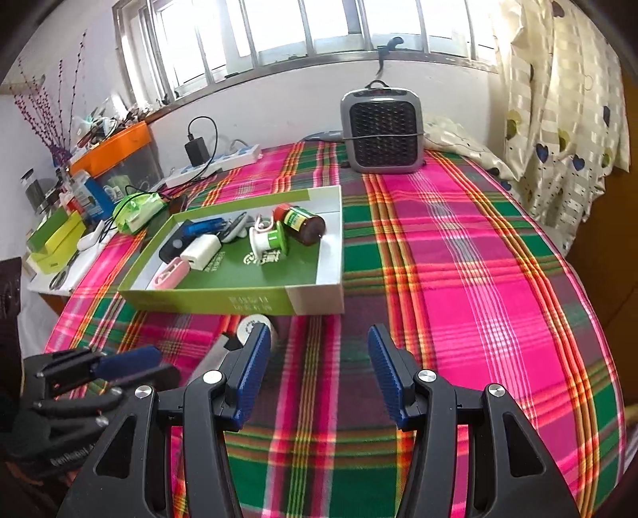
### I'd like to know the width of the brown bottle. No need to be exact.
The brown bottle: about 1 inch.

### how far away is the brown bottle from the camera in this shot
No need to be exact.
9 inches from the camera.

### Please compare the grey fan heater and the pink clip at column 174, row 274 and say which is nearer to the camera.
It's the pink clip.

